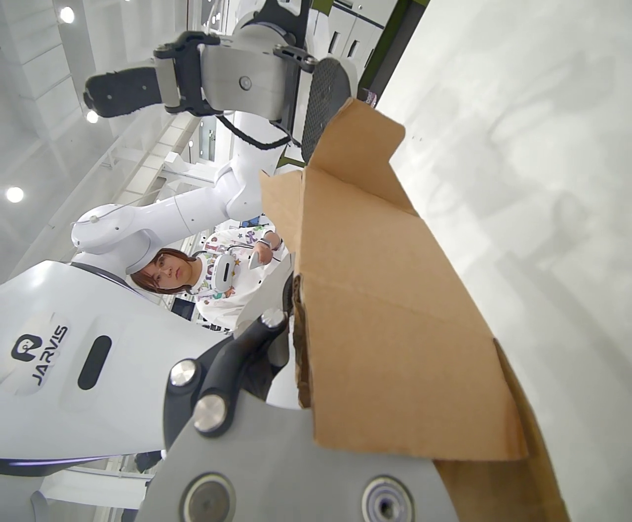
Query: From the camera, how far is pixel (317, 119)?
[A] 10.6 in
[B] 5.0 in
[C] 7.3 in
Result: [B] 5.0 in
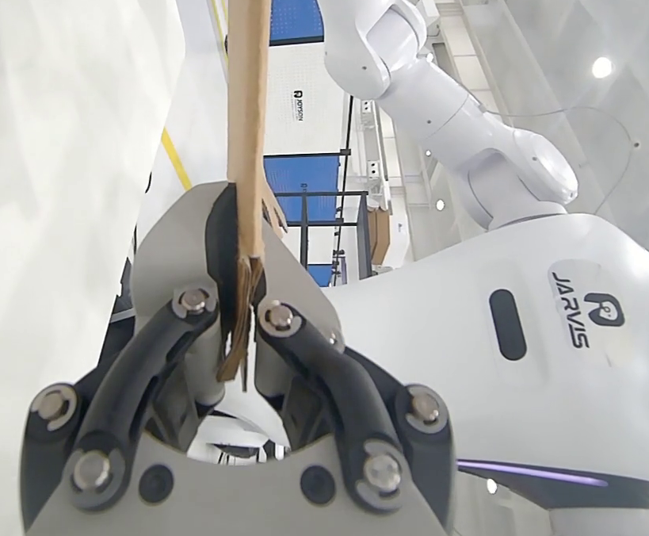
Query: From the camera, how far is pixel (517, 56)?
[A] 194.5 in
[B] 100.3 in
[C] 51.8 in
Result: [A] 194.5 in
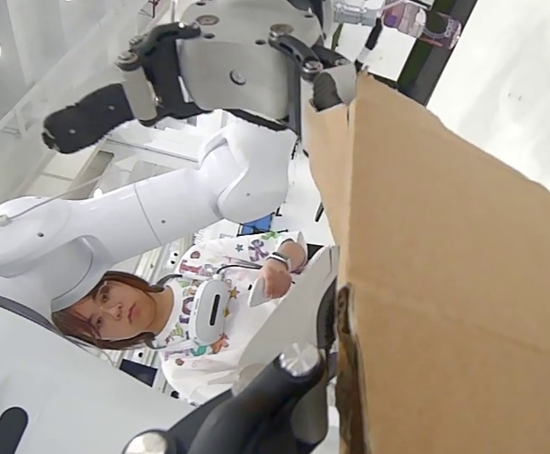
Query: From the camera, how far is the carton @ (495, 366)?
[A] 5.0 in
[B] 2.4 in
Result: [B] 2.4 in
